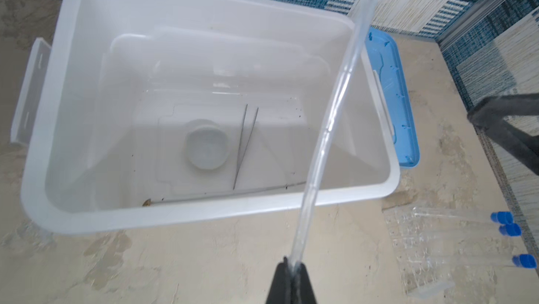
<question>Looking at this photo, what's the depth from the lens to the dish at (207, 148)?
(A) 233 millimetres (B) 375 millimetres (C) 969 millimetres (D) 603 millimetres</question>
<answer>(B)</answer>
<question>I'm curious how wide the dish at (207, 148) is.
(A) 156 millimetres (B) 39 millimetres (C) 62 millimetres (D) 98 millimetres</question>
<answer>(C)</answer>
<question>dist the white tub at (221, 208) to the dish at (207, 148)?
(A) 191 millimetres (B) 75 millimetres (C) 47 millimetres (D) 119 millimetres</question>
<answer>(A)</answer>
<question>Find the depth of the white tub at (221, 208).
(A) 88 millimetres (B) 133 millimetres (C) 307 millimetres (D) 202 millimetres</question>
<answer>(D)</answer>
